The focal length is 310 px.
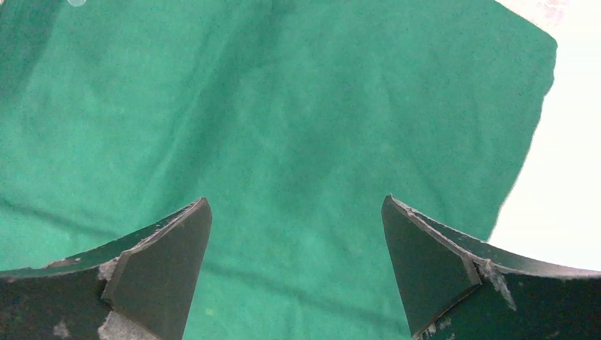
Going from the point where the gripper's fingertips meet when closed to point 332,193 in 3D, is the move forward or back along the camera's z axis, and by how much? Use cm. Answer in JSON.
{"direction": "forward", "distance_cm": 11.1}

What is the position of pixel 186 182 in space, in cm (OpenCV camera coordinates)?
(-8.7, 0.9, 23.7)

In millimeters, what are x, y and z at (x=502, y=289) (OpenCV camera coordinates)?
(42, 24, 62)

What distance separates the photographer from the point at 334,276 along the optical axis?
271mm

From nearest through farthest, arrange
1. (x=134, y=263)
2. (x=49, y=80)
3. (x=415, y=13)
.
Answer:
1. (x=134, y=263)
2. (x=49, y=80)
3. (x=415, y=13)

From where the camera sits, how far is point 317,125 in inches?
9.84

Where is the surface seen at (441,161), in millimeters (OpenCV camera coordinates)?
(129, -9, 275)

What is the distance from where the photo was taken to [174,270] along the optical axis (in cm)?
10.6

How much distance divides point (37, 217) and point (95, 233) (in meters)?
0.039

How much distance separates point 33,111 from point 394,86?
27.0cm

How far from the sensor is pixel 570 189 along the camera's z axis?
0.281 m

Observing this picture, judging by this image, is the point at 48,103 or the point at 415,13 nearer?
the point at 48,103

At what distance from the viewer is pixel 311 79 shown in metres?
0.244

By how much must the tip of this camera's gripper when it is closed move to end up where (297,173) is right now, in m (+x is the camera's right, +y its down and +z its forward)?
(0.000, -0.014, 0.103)

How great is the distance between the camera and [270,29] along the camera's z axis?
0.765ft

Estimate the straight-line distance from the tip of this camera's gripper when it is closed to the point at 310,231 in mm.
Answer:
118

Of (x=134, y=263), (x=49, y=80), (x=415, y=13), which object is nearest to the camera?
(x=134, y=263)

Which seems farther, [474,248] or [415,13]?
[415,13]

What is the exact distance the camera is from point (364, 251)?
27.3cm

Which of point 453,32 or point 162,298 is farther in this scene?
point 453,32

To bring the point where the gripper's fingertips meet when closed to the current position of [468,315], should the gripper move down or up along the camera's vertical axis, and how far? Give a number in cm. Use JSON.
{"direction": "down", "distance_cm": 1.9}

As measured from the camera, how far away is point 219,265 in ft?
0.822

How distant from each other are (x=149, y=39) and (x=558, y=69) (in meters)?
0.357

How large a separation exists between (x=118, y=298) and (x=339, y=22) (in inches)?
9.33

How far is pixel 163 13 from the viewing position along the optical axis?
218 mm

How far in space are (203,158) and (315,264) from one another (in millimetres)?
130

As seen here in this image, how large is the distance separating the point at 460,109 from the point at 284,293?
224 mm
